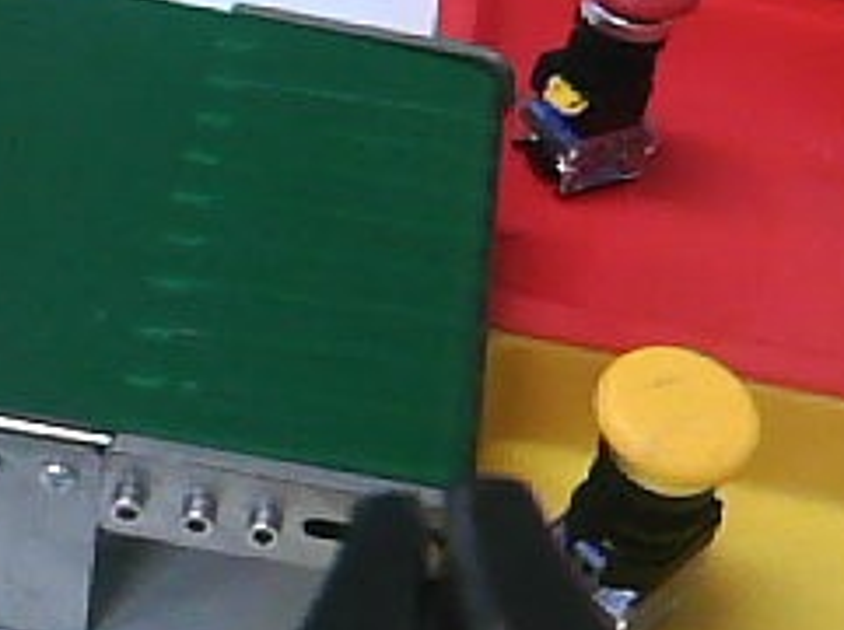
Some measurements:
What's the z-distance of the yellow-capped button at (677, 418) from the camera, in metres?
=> About 0.381 m from the camera.
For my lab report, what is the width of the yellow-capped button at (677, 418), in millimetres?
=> I'd estimate 36 mm.
